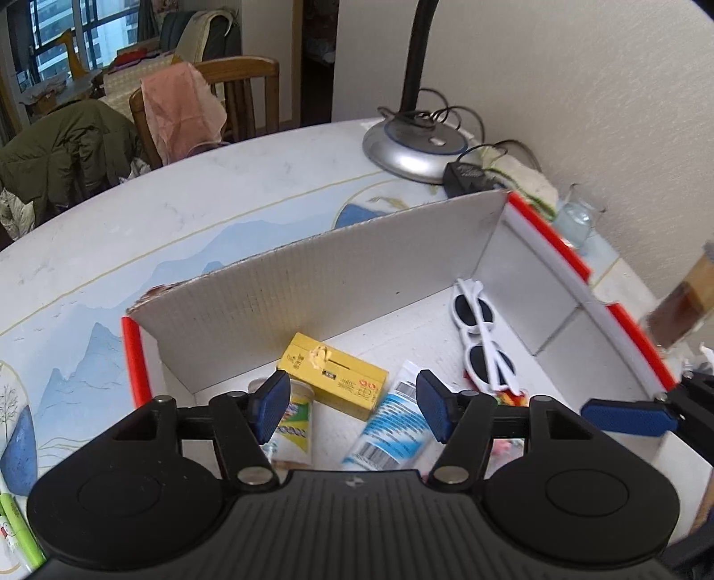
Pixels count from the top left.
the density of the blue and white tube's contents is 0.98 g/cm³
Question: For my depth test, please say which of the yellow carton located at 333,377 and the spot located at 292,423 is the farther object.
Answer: the yellow carton

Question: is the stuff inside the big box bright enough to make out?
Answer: yes, the light is good enough to see the things in the box clearly.

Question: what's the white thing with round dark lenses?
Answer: a pair of sunglasses

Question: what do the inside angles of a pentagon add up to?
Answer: they add up to 540 degrees.

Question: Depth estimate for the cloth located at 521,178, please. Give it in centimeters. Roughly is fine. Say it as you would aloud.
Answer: forty-four centimetres

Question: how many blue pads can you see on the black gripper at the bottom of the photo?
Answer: two

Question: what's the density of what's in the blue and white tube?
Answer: 0.98 g/cm³

